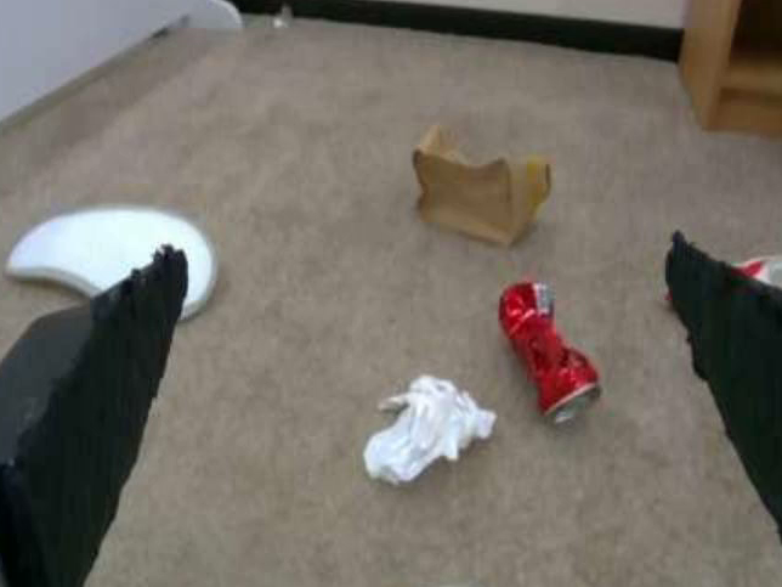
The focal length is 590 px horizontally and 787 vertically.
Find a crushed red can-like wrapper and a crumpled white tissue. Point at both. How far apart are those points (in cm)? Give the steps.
Crushed red can-like wrapper: pixel (548, 351), depth ≈ 53.8 cm
Crumpled white tissue: pixel (426, 427), depth ≈ 51.2 cm
Difference in the image plane ≈ 12.2 cm
Depth difference = 53.8 - 51.2 = 2.6 cm
Total distance = √(difference in the image plane² + depth difference²) = √(12.2² + 2.6²) = 12.5 cm
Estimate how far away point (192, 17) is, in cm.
143.9
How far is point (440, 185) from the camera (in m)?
0.761
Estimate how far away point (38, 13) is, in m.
1.023
